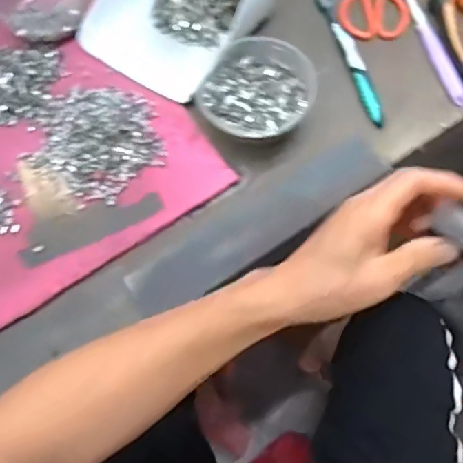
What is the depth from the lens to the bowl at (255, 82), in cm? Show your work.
Edge pixels: (292, 45), (225, 133)
Physical span across the view ≈ 10.3 cm
Span in the image = √((292 − 225)² + (133 − 45)²) = 111 px
Focal length ≈ 520 px
Distance from the camera = focal length × physical span ÷ span in the image = 520 × 10.3 ÷ 111 = 48.3 cm
